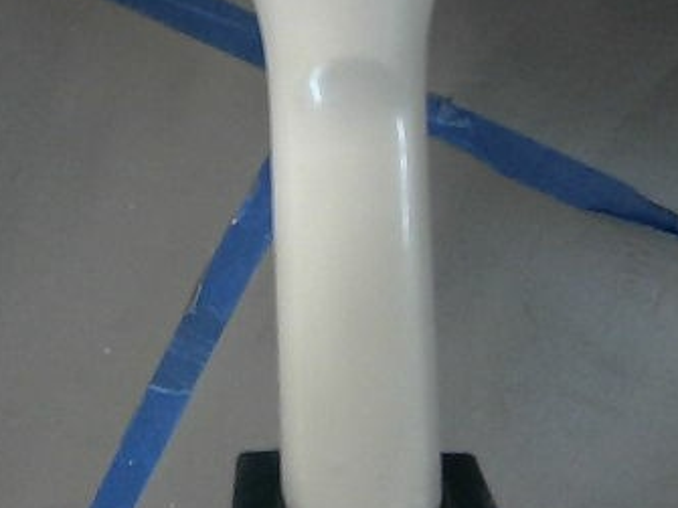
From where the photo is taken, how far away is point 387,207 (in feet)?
0.404

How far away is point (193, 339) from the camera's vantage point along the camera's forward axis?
21.8 centimetres

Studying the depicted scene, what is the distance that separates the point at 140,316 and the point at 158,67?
5.8 cm

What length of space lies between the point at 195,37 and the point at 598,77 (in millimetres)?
88

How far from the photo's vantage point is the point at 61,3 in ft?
0.609

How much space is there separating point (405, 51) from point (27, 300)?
12.6 cm

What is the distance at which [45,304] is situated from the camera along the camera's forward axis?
211mm

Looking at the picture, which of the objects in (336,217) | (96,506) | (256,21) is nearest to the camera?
(336,217)

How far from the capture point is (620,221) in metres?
0.220

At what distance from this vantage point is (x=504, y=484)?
9.62 inches

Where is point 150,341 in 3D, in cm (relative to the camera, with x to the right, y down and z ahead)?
(-4.4, 2.0, 21.7)

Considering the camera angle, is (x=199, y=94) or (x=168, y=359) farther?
(x=168, y=359)

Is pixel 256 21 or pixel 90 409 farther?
pixel 90 409

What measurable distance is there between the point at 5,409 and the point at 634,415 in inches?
6.01

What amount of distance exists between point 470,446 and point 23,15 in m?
0.146

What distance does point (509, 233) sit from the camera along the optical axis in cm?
21.8

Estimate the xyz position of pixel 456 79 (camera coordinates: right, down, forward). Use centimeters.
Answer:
(2.5, -3.8, 20.2)

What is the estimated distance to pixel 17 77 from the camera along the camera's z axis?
0.190 m

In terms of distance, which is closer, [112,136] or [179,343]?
[112,136]

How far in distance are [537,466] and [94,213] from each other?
12.7cm

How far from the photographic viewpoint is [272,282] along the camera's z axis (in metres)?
0.215

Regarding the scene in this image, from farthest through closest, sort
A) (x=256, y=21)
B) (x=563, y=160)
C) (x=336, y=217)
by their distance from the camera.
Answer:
(x=563, y=160) → (x=256, y=21) → (x=336, y=217)

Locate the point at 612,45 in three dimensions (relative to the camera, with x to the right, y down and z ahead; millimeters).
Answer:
(59, -45, 204)
